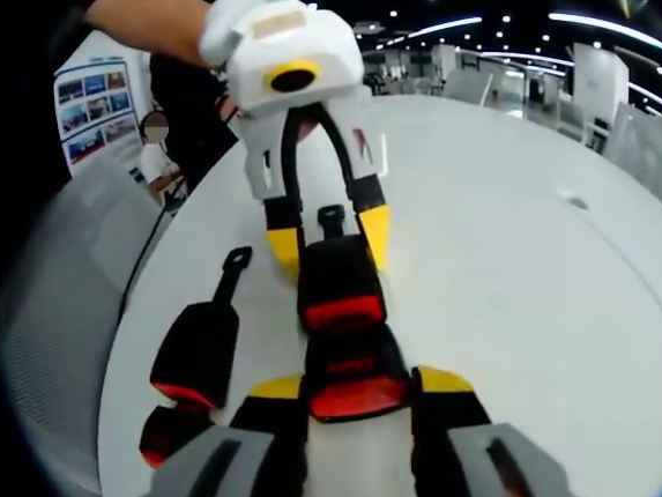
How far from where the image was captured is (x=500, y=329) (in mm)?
121

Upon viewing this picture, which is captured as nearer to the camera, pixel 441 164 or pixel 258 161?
pixel 258 161

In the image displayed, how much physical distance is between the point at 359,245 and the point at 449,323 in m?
0.079

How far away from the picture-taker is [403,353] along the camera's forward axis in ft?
0.420

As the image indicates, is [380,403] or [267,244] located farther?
[267,244]

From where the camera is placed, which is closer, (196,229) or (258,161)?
(258,161)

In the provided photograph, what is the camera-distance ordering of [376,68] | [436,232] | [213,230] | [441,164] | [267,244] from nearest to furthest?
[436,232]
[267,244]
[213,230]
[441,164]
[376,68]

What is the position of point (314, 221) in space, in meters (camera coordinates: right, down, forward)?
(-0.017, -0.028, 0.254)

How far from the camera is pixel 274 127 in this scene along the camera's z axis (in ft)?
0.466

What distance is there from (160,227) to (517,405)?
0.486 meters

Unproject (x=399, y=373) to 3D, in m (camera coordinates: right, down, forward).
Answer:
(0.030, 0.056, 0.096)

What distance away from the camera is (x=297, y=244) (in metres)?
0.168

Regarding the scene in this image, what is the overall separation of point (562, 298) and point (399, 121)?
24.15 inches

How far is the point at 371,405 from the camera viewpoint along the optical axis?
92mm

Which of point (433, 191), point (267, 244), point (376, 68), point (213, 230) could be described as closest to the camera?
point (267, 244)

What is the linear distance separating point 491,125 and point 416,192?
524mm

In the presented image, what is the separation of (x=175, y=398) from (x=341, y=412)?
0.337 feet

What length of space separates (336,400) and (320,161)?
1.254 feet

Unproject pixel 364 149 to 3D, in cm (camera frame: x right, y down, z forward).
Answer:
(2.1, -6.7, 15.4)

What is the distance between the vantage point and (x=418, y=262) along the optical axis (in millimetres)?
181

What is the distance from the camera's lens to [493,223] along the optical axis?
0.661ft

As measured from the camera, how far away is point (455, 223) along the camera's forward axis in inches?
8.34

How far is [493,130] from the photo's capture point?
481mm
